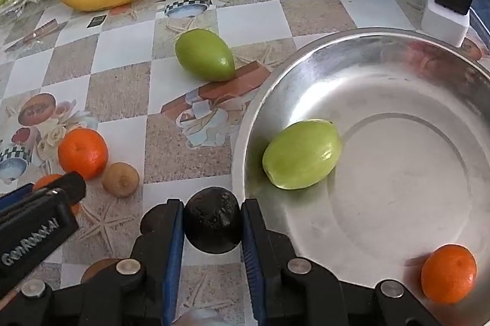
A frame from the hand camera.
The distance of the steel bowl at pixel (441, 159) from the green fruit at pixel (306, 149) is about 0.117 meters.
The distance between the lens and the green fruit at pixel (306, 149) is 0.174 meters.
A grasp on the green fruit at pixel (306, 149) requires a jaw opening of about 0.050 meters.
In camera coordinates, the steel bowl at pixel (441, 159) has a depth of 0.183 meters.
